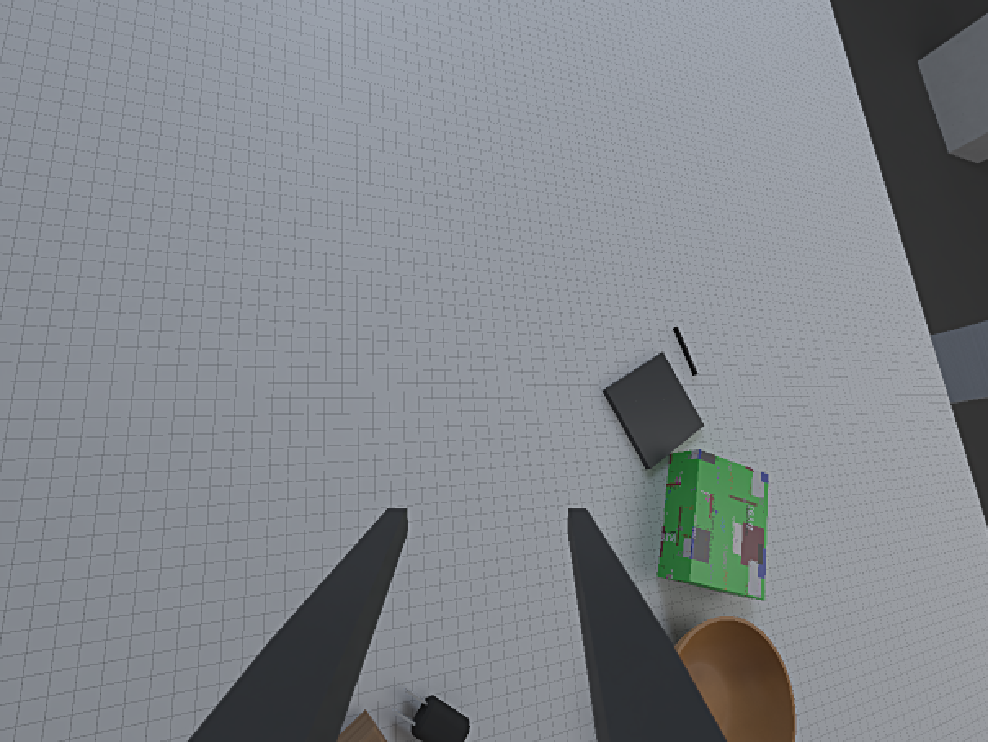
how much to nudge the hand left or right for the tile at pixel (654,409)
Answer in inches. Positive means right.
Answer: 5.3
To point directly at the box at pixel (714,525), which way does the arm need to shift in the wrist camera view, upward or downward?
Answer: down
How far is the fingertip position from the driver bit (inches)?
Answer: 16.3
